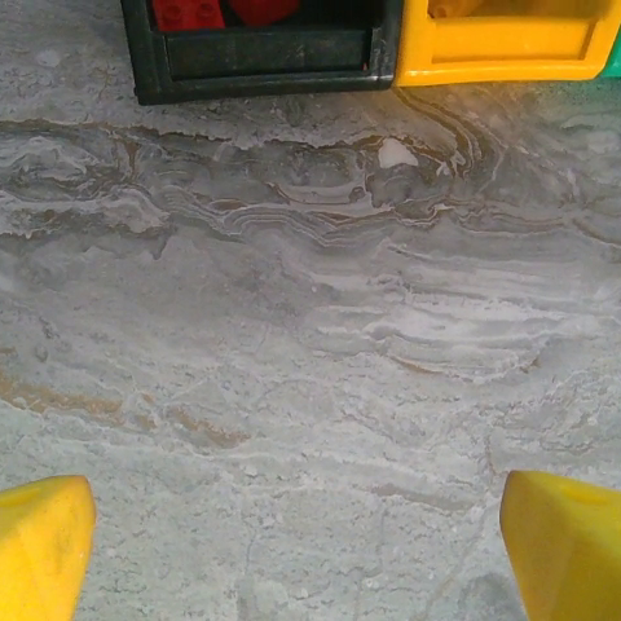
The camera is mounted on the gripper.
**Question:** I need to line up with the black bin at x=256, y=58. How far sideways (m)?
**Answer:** left by 0.017 meters

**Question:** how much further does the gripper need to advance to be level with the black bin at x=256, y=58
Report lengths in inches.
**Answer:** 7.0 inches

